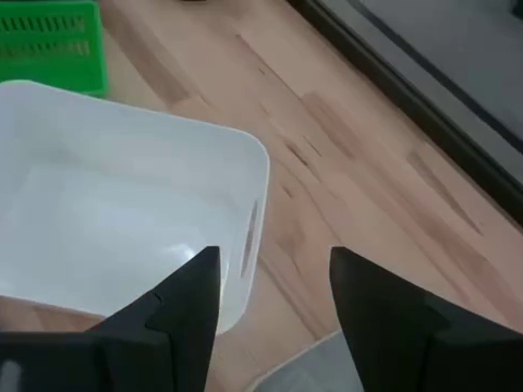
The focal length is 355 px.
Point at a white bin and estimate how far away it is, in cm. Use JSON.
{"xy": [166, 131], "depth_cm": 24.7}
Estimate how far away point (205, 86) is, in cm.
36.1
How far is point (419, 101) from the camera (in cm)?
37.7
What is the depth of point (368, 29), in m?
1.80
